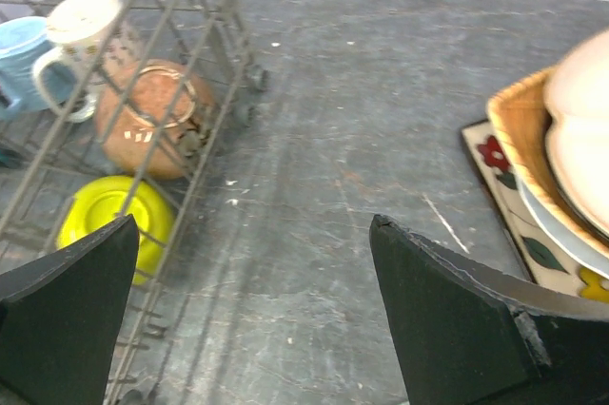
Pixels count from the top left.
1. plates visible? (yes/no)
Yes
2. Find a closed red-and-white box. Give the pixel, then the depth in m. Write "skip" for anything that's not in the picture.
skip
